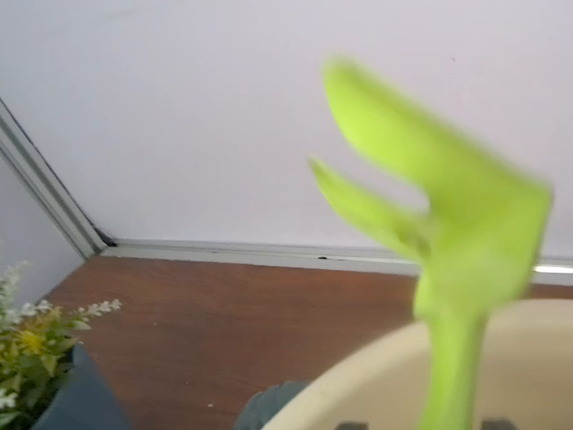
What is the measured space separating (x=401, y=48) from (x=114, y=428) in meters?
0.339

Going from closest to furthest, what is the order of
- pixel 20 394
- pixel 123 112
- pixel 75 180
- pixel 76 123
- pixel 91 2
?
pixel 20 394 → pixel 91 2 → pixel 123 112 → pixel 76 123 → pixel 75 180

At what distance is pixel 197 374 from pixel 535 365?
0.390 metres

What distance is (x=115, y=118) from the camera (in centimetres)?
59.6

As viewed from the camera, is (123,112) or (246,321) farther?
(123,112)

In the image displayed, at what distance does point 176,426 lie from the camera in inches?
17.40

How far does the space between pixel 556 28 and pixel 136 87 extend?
0.442 metres

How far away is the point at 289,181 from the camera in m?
0.505

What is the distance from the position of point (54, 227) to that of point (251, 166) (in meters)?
0.386

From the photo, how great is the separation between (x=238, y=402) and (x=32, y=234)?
1.515ft

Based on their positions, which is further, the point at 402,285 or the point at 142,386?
the point at 142,386

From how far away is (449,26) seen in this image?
0.320m

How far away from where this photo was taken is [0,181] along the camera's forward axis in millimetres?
713

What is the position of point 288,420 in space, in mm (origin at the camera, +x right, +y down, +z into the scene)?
(3, 67, 163)

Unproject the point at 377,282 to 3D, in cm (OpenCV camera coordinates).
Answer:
(10.4, 7.0, 48.1)

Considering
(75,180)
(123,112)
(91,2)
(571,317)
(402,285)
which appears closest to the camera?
(571,317)

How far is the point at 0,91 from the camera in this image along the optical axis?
680 millimetres

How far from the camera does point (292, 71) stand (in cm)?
42.3

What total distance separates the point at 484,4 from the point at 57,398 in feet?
1.233

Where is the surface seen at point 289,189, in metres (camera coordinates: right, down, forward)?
(0.010, -0.028, 0.512)

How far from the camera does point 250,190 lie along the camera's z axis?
546mm

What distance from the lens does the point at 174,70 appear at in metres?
0.500

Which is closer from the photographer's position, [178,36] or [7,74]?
[178,36]
